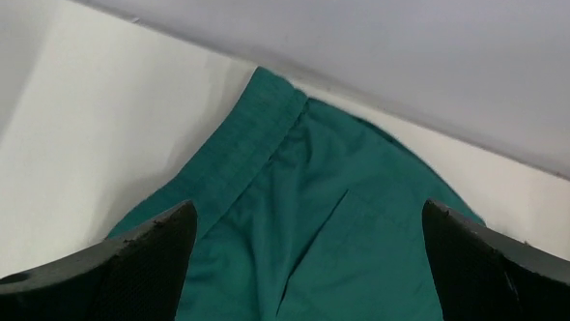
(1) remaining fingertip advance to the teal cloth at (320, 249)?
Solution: 5.9 centimeters.
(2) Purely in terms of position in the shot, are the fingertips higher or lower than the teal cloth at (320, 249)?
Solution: Higher.
